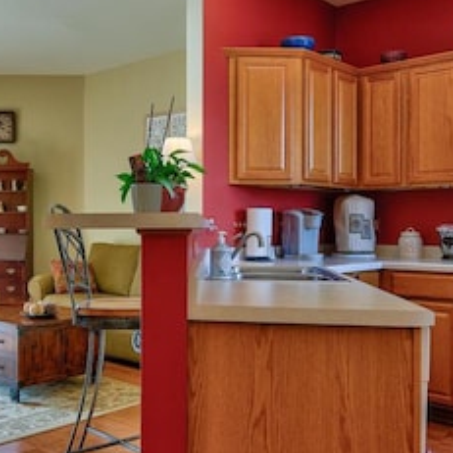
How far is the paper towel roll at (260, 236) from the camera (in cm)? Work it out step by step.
Opposite edges: (258, 207), (258, 258)
Physical size ≈ 30.8 cm
Size in the image = 258 - 207 = 51 px
Focal length ≈ 590 px
Depth = focal length × physical size / size in the image = 590 × 30.8 / 51 = 356.3 cm
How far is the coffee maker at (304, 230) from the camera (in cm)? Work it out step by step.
Opposite edges: (302, 209), (302, 258)
Physical size ≈ 31.8 cm
Size in the image = 258 - 209 = 49 px
Depth = focal length × physical size / size in the image = 590 × 31.8 / 49 = 382.9 cm
